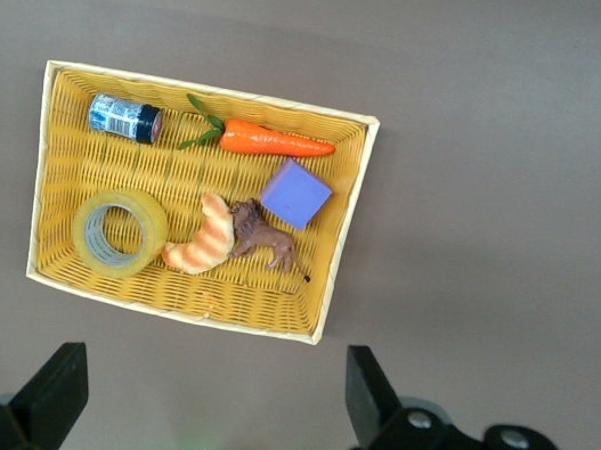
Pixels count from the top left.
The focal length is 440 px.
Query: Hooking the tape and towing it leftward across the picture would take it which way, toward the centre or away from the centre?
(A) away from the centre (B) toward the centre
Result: A
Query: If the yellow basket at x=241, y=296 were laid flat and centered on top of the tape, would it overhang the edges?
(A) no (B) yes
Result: B
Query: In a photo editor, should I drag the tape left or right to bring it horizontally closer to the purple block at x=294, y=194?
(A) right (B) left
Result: A
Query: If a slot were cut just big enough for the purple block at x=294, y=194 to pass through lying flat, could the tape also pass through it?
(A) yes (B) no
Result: B
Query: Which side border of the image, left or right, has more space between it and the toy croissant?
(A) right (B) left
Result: A
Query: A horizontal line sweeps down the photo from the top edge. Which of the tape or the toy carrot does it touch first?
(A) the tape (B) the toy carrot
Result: B
